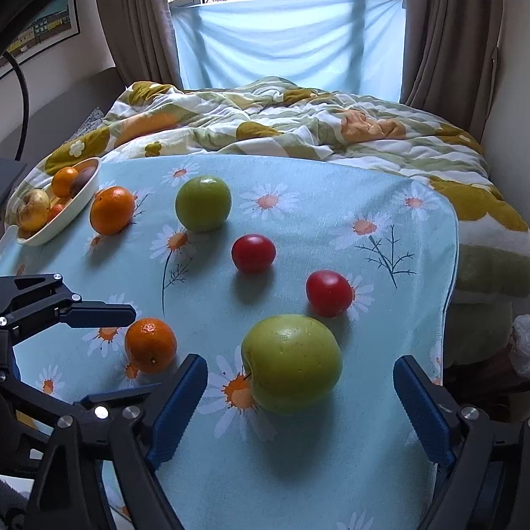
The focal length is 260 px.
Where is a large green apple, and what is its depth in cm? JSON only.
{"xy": [292, 358], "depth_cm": 11.9}
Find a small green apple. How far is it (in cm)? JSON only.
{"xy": [204, 198], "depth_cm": 19.8}
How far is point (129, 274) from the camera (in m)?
0.210
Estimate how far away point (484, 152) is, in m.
0.828
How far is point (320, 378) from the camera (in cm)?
12.0
